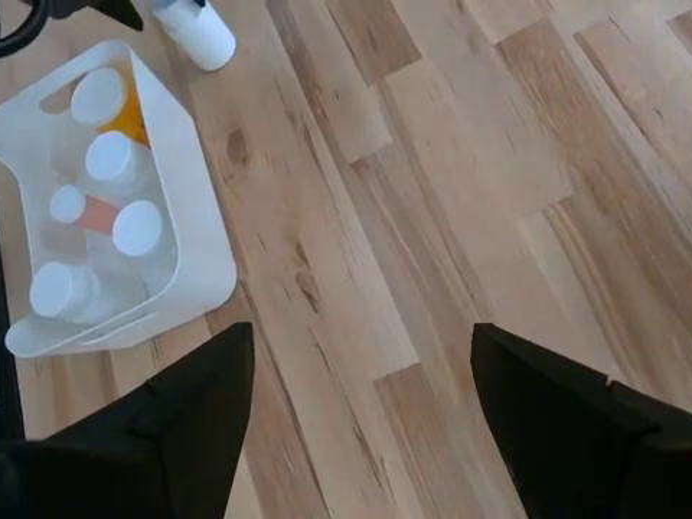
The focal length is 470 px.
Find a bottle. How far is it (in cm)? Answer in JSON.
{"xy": [78, 296], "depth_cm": 29.8}
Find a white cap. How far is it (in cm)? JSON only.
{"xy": [139, 222], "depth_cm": 28.8}
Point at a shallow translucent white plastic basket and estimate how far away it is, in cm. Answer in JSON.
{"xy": [23, 129], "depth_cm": 35.0}
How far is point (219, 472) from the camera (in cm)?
8.1
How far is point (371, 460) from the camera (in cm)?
28.4
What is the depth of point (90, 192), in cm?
32.0
